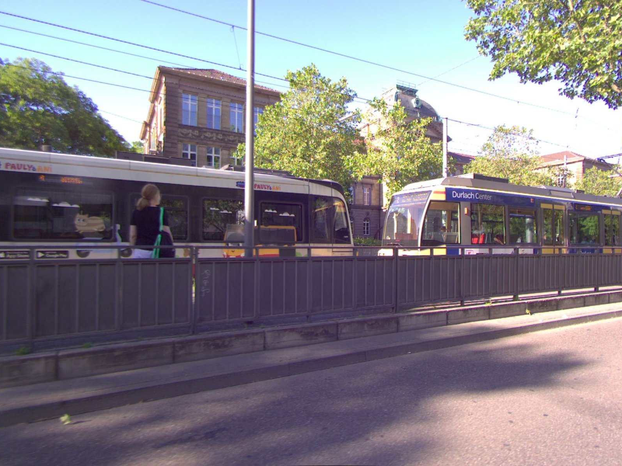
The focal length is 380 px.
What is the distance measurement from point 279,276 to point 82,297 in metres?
2.01

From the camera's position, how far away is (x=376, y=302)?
546 cm

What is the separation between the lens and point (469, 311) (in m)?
6.11

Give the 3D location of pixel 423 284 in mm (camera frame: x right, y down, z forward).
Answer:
(1756, 769, 5836)

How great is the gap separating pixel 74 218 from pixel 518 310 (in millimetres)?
10065

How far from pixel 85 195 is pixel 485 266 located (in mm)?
10744

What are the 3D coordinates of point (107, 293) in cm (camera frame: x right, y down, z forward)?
(-200, 57, 392)

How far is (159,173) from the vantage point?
10594mm

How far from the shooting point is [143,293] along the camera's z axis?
4095 millimetres

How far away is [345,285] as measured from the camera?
524 cm

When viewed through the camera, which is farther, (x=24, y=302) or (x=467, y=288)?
(x=467, y=288)

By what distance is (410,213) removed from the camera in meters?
13.6

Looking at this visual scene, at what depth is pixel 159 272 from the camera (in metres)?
4.15

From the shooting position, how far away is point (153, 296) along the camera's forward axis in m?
4.16

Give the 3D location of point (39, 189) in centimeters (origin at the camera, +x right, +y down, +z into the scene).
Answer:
(-635, -98, 943)

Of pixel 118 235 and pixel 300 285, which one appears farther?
pixel 118 235

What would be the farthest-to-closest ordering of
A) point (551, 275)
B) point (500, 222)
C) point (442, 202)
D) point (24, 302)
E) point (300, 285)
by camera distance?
1. point (442, 202)
2. point (500, 222)
3. point (551, 275)
4. point (300, 285)
5. point (24, 302)

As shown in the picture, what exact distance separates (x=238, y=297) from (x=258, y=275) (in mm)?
334

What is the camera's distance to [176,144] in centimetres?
3598

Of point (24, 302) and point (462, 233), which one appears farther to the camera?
point (462, 233)

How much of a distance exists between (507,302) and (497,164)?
39.6 m

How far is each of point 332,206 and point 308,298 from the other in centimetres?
845

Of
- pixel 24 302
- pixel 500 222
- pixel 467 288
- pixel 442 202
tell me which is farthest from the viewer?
pixel 442 202
